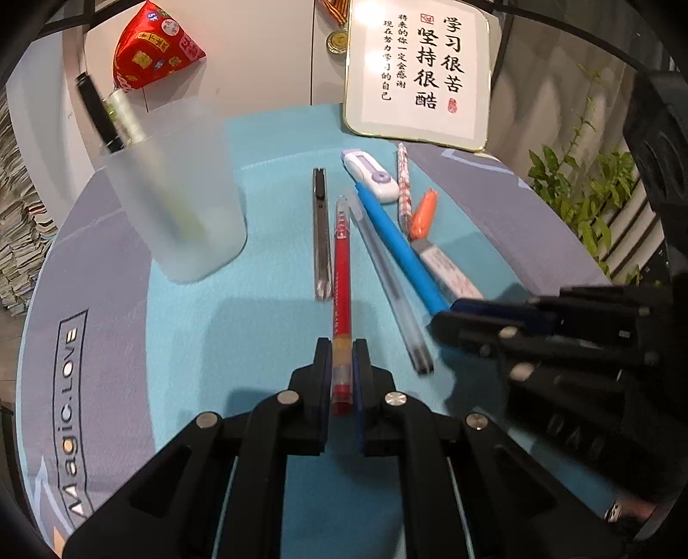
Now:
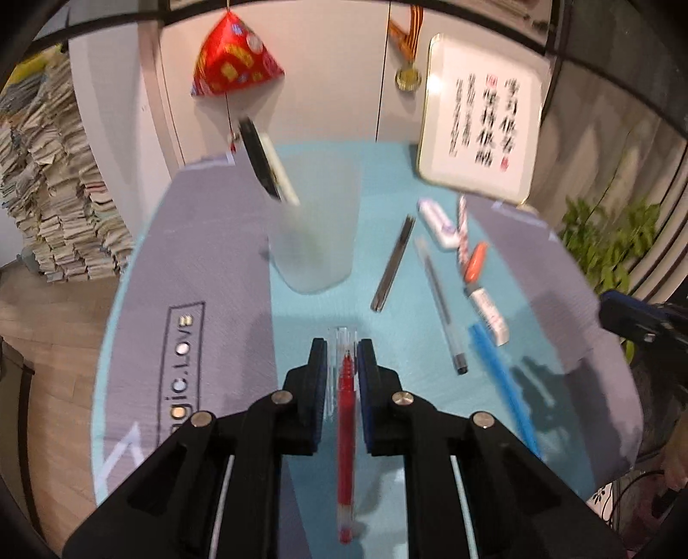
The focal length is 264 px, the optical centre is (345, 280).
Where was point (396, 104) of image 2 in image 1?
[328, 71]
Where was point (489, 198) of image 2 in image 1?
[438, 146]
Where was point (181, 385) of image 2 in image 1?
[67, 413]
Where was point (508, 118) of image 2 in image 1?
[451, 57]
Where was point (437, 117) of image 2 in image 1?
[363, 61]
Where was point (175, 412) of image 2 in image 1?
[66, 445]
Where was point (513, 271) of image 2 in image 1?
[478, 222]
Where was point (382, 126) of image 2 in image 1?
[315, 97]
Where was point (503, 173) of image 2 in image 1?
[452, 115]
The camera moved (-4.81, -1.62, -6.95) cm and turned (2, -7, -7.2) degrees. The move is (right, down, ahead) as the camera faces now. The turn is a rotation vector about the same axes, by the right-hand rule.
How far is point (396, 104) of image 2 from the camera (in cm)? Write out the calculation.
Match in image 1: (328, 71)
Lens distortion: too large to triangulate
Depth by eye ≈ 54.1 cm
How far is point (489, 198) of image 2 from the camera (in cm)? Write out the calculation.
Match in image 1: (438, 146)
Lens distortion: too large to triangulate
Depth by eye ≈ 34.4 cm
